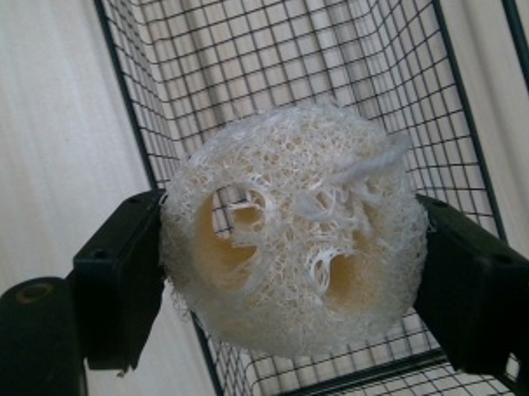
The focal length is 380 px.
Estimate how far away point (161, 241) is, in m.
0.083
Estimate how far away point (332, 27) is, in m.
0.244
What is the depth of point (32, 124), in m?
0.255
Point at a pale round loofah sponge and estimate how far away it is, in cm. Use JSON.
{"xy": [299, 285], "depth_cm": 7.3}
